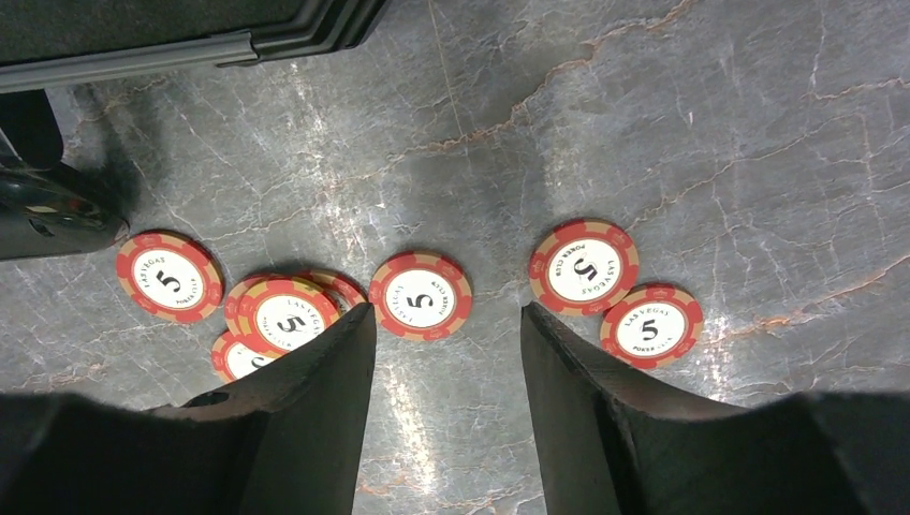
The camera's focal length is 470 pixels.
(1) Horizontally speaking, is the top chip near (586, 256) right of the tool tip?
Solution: yes
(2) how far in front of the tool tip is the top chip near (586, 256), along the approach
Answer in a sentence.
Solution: Moving straight along its axis, the tool tip reaches the level of the top chip near (586, 256) after 2.5 cm.
